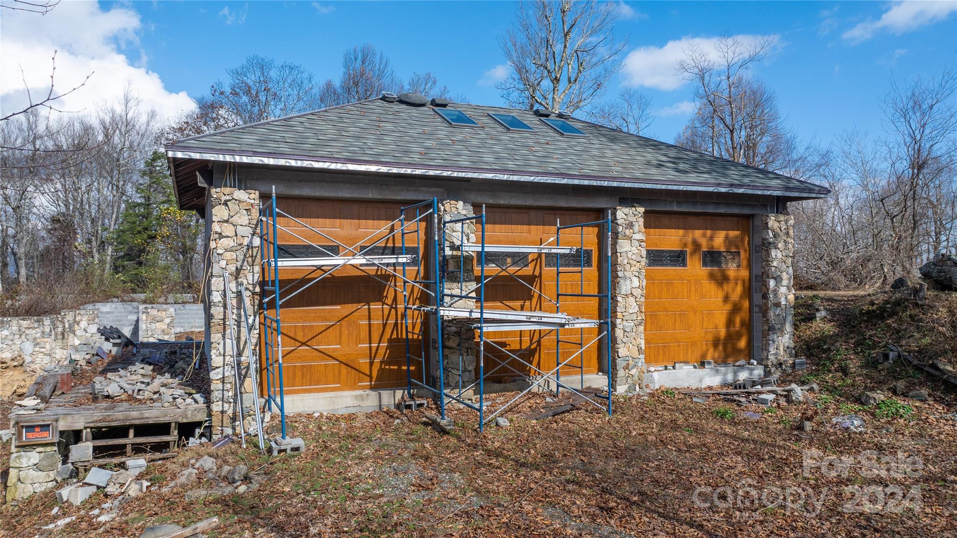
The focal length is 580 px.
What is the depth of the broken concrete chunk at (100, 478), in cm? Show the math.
Edge pixels: (83, 482), (113, 471)
True size ≈ 35.6 cm
Size in pixels = sqrt((113 - 83)^2 + (482 - 471)^2) = 32 px
Distance = focal length * true size / size in pixels = 580 * 35.6 / 32 = 645.2 cm
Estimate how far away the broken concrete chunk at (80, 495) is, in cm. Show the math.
Edge pixels: (68, 493), (96, 490)
True size ≈ 30.6 cm
Size in pixels = sqrt((96 - 68)^2 + (493 - 490)^2) = 28 px
Distance = focal length * true size / size in pixels = 580 * 30.6 / 28 = 633.9 cm
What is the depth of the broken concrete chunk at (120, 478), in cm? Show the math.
Edge pixels: (109, 478), (135, 476)
True size ≈ 30.6 cm
Size in pixels = sqrt((135 - 109)^2 + (478 - 476)^2) = 26 px
Distance = focal length * true size / size in pixels = 580 * 30.6 / 26 = 682.6 cm
